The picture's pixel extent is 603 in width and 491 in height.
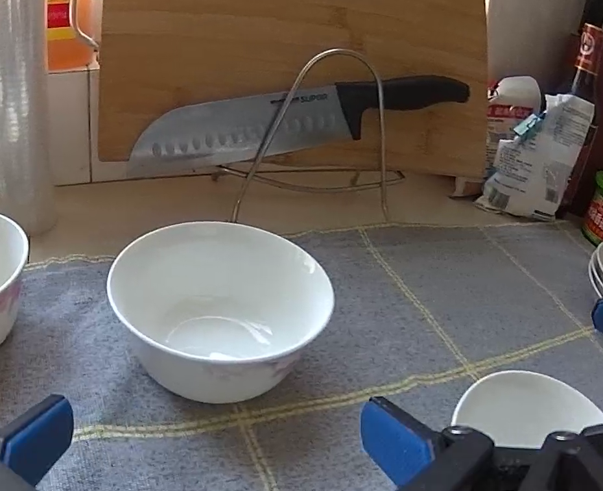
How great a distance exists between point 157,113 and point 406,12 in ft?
0.78

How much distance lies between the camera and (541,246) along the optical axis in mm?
470

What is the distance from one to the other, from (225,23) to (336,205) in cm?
19.1

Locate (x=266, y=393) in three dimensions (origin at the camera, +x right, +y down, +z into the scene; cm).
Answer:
(-1.7, 7.7, 24.6)

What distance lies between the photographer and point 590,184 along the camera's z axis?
560 mm

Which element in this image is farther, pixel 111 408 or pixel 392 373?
pixel 392 373

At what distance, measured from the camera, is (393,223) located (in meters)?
0.42

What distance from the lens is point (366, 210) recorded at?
450 mm

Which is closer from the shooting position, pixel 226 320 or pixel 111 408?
pixel 111 408

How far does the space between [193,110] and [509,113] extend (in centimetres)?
38.4

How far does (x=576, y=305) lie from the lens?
1.273 ft

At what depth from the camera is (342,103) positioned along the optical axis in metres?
0.38

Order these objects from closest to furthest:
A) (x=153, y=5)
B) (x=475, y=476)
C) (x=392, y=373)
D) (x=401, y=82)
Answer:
1. (x=475, y=476)
2. (x=392, y=373)
3. (x=153, y=5)
4. (x=401, y=82)

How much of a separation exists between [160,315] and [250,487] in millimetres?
109

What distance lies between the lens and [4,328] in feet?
0.72

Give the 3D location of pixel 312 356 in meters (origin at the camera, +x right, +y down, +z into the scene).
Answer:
(0.007, 0.064, 0.277)

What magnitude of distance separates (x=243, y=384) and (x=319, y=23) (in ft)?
0.96

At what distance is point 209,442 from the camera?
0.21 metres

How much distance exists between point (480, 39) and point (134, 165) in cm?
34.8

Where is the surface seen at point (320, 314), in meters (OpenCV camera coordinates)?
(0.010, 0.033, 0.235)

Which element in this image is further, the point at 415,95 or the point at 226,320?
the point at 415,95

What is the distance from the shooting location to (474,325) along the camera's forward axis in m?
0.33

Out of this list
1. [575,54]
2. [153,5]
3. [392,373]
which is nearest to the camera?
[392,373]
